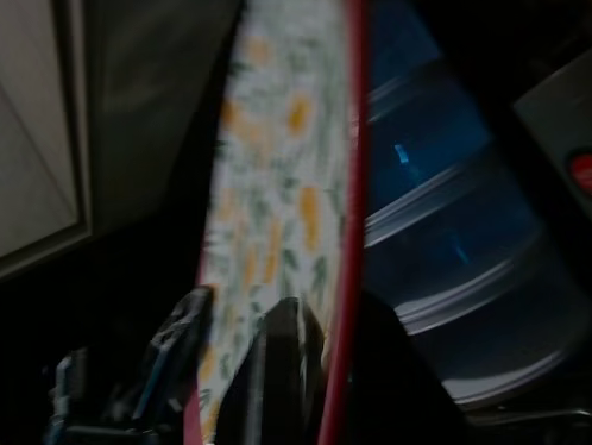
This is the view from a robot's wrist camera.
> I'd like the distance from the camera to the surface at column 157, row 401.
22.6 cm
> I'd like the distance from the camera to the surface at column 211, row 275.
23.9 cm
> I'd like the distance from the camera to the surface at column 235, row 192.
20.7 cm
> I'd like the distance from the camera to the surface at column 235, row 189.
20.7 cm
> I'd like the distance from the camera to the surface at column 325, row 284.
10.4 cm
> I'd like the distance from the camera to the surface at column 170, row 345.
22.8 cm
